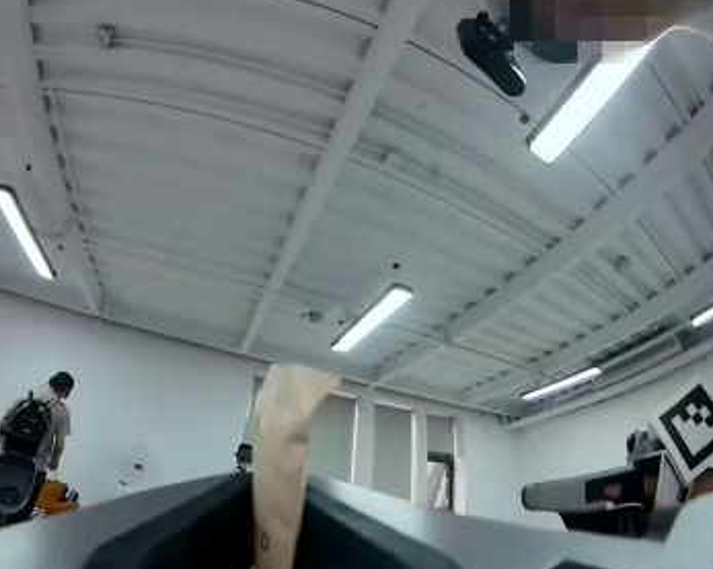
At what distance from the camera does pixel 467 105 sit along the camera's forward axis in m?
1.646

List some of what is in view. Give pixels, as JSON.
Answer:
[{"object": "tan toothbrush", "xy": [282, 424]}]

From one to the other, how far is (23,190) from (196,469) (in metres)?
3.282

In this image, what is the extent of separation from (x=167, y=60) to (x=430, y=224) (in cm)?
194.2

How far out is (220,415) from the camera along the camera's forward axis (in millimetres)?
3113

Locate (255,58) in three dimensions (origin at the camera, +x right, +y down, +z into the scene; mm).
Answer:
(-430, -1168, 1371)

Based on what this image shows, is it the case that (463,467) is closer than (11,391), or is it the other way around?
(11,391)

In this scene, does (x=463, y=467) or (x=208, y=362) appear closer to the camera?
(x=208, y=362)

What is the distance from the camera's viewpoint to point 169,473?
246.3cm

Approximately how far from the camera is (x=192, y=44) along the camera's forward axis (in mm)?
1248

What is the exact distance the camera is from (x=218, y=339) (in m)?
3.421

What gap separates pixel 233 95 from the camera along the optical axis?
1500mm

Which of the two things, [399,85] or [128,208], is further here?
[128,208]

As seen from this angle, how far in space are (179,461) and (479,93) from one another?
3.965 metres

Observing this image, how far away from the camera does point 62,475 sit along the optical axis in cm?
181.8

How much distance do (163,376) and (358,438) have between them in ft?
8.707

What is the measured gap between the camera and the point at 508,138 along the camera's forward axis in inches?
70.61

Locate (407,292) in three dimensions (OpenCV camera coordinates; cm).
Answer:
(37.9, 5.7, 236.2)
